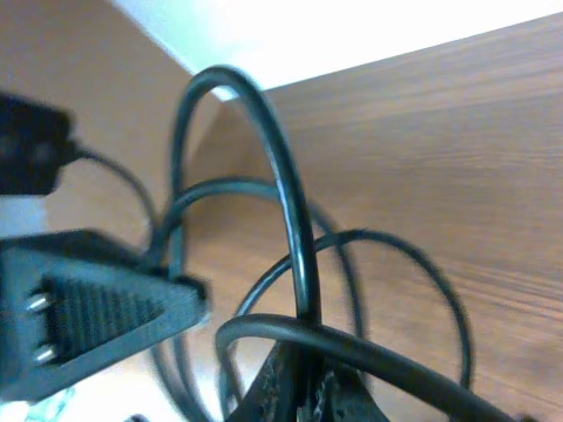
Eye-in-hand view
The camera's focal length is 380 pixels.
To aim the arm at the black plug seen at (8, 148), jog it 12.9cm to the left and 2.9cm up.
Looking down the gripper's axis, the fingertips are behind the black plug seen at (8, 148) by 8.2cm.
